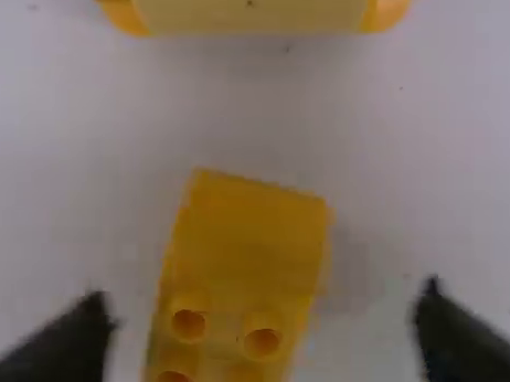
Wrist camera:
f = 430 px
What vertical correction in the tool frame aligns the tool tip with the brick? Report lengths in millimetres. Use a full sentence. In the wrist view, the vertical jog that puts the tool tip in line with the brick is 15 mm up.
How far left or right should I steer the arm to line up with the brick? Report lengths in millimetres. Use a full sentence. With respect to the gripper tips, the lateral displacement of the brick is 2 mm to the left.
